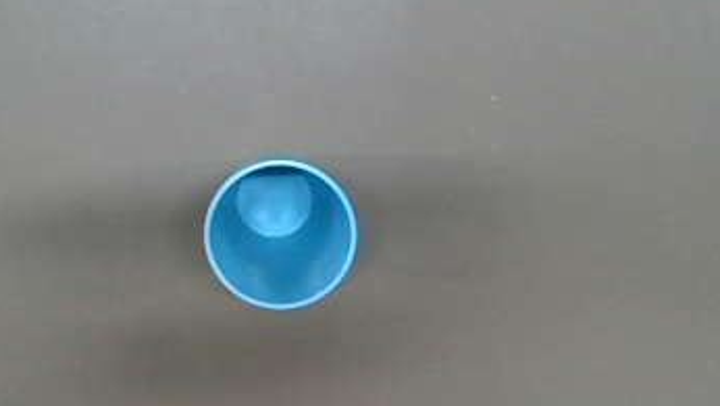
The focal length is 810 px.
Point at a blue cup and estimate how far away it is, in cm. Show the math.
Pixel: (279, 230)
Opposite edges: (227, 287), (333, 181)
Apparent size = sqrt((333 - 227)^2 + (287 - 181)^2) = 150 px
Real size: about 9.0 cm
Depth = focal length * real size / apparent size = 810 * 9.0 / 150 = 48.6 cm
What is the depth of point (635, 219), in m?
0.526
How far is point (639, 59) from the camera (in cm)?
50.1
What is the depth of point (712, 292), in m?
0.539
